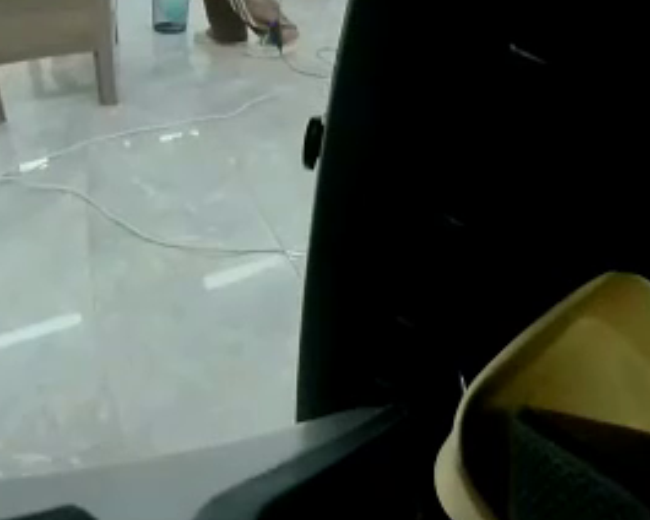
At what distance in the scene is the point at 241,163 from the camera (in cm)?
108.1

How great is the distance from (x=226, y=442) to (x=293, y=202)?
0.588 m

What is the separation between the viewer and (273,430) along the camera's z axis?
23.31 inches

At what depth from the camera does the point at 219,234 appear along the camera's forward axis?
2.880 feet

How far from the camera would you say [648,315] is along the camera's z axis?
116 mm

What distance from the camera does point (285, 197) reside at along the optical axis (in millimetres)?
989

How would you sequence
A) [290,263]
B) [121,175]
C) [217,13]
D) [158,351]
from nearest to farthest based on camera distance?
[158,351]
[290,263]
[121,175]
[217,13]

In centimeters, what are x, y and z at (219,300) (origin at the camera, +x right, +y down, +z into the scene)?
(-20.5, 7.8, 75.5)

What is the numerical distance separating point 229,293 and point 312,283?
0.630 metres

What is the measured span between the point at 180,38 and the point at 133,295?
157.8cm

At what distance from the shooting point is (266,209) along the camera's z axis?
37.34 inches

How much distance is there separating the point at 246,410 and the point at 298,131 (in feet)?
3.013

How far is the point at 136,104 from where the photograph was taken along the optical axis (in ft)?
4.136

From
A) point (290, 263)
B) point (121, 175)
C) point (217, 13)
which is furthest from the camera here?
point (217, 13)

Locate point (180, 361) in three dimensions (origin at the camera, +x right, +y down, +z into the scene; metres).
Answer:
(-0.255, 0.173, 0.664)

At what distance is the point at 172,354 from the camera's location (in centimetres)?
67.3

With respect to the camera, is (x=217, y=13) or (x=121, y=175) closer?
(x=121, y=175)

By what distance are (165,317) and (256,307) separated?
0.557 ft

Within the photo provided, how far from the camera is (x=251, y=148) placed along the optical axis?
1.139 metres

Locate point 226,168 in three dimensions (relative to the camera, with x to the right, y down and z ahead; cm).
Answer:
(-27.8, -24.9, 105.8)

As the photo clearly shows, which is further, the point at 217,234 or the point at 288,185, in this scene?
the point at 288,185

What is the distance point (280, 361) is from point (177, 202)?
1.640 ft

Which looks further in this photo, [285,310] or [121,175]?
[121,175]
